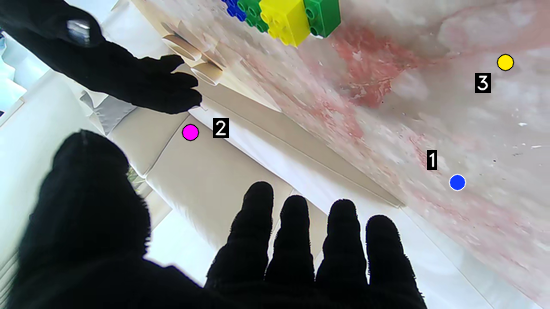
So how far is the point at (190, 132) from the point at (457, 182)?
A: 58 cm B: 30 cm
A: 58 cm
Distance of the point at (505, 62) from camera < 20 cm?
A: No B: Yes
B: Yes
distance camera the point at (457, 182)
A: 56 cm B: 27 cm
B: 27 cm
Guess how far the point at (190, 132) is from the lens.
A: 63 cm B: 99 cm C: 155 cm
A: 63 cm
